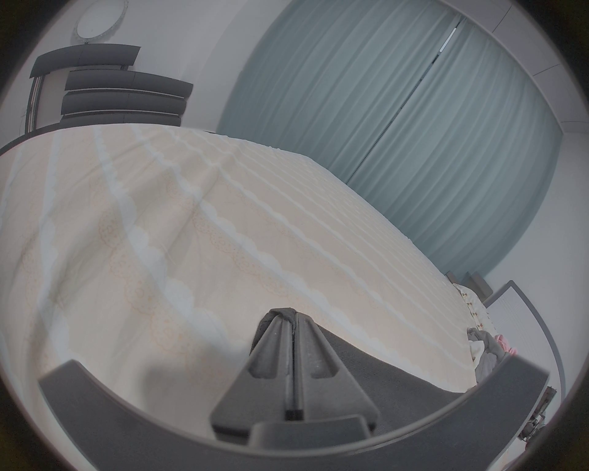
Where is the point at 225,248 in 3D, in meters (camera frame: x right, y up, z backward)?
(-0.059, -0.011, -0.136)

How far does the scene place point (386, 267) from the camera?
30.8 centimetres

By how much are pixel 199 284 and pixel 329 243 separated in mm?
193

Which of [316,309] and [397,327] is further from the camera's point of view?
[397,327]

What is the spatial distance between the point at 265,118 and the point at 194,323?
1.815 meters

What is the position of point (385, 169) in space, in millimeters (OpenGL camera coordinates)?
(739, 525, -1108)

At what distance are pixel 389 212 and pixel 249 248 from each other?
135.4 centimetres

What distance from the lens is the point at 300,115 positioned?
1245mm

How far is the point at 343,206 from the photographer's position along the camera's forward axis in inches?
19.48

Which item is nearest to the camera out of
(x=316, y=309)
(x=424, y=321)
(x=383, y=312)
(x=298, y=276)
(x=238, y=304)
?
(x=238, y=304)

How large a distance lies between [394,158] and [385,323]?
1.328 m

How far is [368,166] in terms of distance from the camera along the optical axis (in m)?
1.157

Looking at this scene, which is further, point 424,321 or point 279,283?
point 424,321

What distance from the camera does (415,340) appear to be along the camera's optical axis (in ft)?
0.560

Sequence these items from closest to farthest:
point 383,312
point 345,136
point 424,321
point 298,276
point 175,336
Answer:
1. point 175,336
2. point 298,276
3. point 383,312
4. point 424,321
5. point 345,136

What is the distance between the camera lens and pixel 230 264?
0.126 meters

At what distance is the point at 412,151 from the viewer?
0.971 m

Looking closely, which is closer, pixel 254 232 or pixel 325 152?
pixel 254 232

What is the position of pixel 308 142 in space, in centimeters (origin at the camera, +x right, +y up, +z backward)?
(13.9, 82.9, -129.6)

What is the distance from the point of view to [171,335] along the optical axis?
0.219 ft

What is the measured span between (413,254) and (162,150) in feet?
2.968

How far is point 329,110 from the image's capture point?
113.6cm

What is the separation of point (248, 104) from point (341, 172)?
1271 mm
